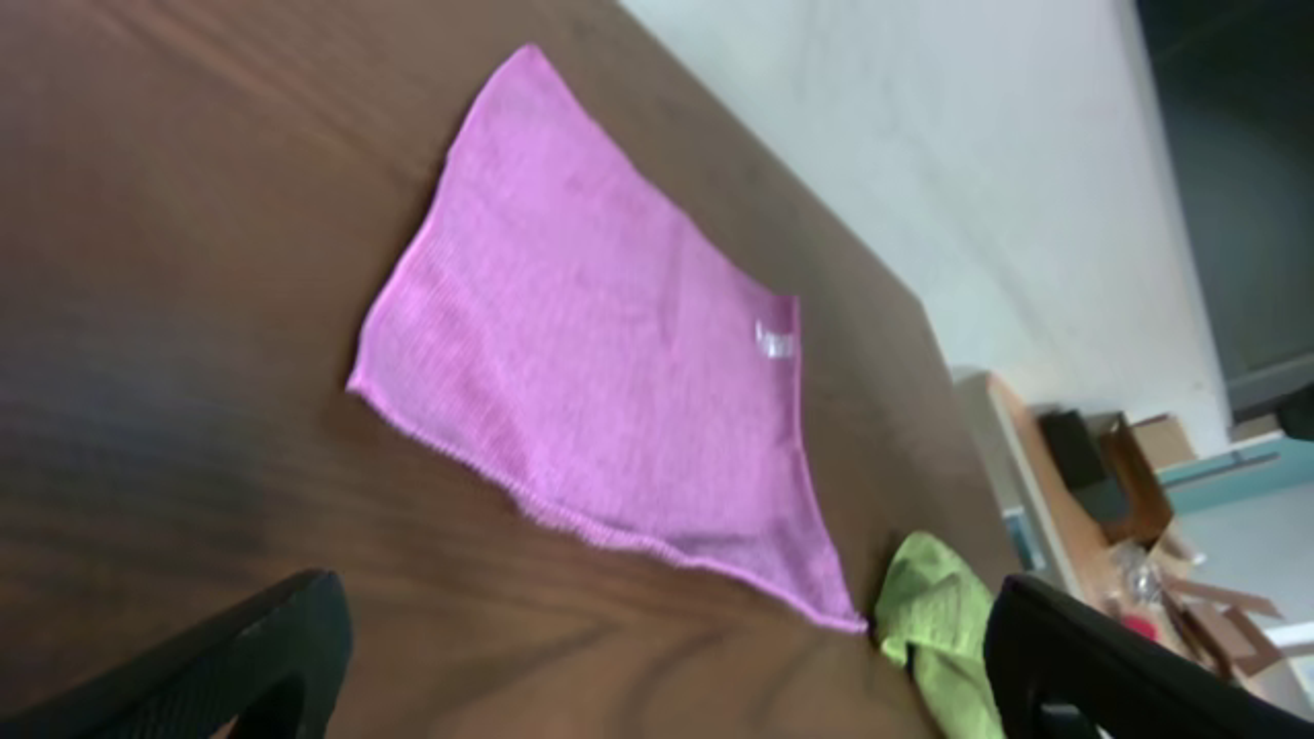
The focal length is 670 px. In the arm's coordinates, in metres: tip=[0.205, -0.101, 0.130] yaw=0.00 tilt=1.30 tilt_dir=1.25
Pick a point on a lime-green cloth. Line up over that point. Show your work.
Lime-green cloth: at (933, 606)
Spot straight below the gripper: (225, 735)
Offset right in the picture ≈ 0.385 m
Offset up in the picture ≈ 0.131 m
Picture right, in the arm's axes = (cos(yaw), sin(yaw)) = (cos(0.00), sin(0.00)) = (1.000, 0.000)
Picture up, in the arm's axes = (-sin(yaw), cos(yaw)) = (0.000, 1.000)
Move = offset right × picture right + offset up × picture up = 0.385 × (1.000, 0.000) + 0.131 × (0.000, 1.000) = (0.385, 0.131) m
Target = tip + move = (0.205, -0.101) + (0.385, 0.131) = (0.590, 0.030) m
Length of the move = √(0.385² + 0.131²) = 0.407 m
Already lined up (within 0.02 m)? 0.407 ≥ 0.02, so no
